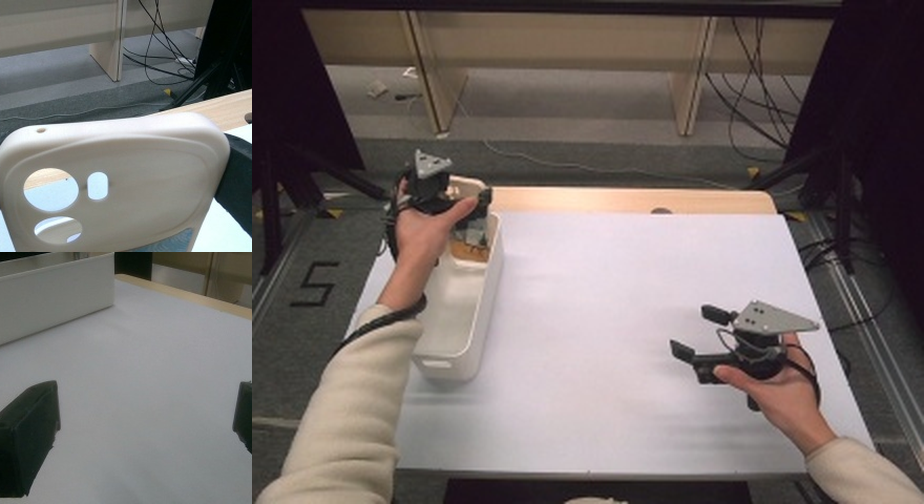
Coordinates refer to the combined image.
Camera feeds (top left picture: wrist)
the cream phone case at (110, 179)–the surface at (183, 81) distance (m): 1.83
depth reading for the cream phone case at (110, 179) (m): 0.08
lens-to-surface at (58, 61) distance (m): 1.98
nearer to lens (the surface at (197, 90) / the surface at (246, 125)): surface at (246, 125)
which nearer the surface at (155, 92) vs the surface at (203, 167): surface at (203, 167)
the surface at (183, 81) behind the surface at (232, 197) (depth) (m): 1.73
